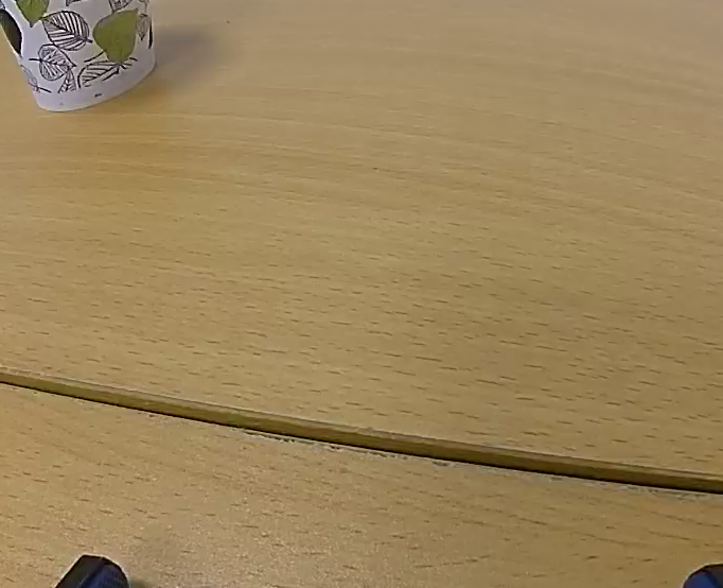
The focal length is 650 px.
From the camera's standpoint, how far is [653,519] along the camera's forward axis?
0.357ft

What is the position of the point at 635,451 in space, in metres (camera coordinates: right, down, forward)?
(0.054, 0.030, 0.119)

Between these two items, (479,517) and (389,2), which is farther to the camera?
(389,2)

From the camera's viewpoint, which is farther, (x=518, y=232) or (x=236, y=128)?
(x=236, y=128)

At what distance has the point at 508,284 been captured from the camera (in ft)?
0.492

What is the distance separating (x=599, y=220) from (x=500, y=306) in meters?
0.043

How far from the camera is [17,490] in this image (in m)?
0.120

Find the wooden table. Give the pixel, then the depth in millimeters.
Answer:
[451, 190], 175 millimeters

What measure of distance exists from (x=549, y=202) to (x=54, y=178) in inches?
5.95

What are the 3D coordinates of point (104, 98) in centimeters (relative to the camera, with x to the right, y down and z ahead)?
(-9.4, -7.4, 22.0)

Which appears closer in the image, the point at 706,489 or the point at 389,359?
the point at 706,489

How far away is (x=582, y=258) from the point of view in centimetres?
15.6

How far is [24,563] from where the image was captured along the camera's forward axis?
0.109 m

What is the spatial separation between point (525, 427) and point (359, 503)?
36mm

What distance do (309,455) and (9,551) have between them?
0.066 m

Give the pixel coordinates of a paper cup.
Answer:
[74,0]

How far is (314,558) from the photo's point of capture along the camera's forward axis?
10.9 centimetres

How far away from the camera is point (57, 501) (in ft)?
0.386

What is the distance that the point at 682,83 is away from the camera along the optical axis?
0.726ft
